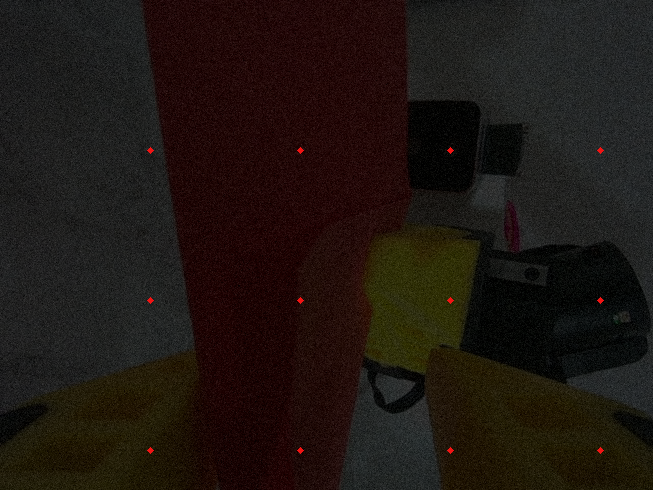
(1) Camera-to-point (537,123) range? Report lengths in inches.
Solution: 25.0
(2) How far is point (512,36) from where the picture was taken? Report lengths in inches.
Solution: 25.2
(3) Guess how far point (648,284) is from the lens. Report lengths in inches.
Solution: 23.4
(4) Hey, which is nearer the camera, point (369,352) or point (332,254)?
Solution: point (332,254)
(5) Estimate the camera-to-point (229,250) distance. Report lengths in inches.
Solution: 2.6
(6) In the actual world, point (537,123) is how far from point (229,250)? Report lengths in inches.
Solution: 27.5
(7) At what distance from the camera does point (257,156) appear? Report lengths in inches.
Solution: 2.8
